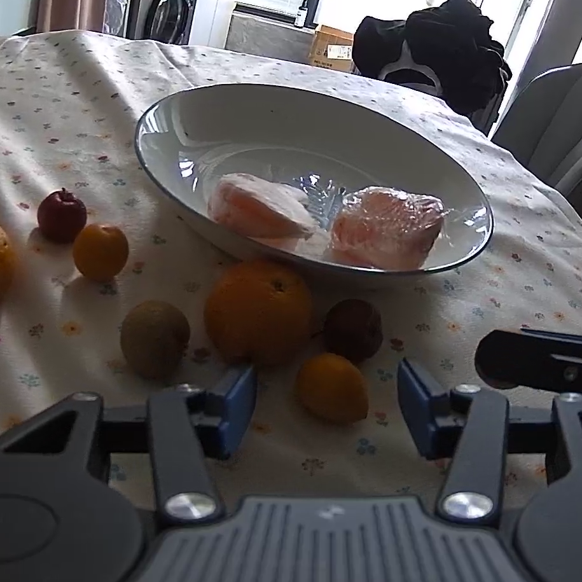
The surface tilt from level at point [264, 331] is 61 deg.
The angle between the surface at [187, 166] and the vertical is 61 deg.
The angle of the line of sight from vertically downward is 49 deg.
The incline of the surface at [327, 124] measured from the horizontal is 38 deg.
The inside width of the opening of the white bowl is 0.194 m.
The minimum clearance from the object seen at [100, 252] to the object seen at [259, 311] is 0.047 m.
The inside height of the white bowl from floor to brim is 0.033 m.
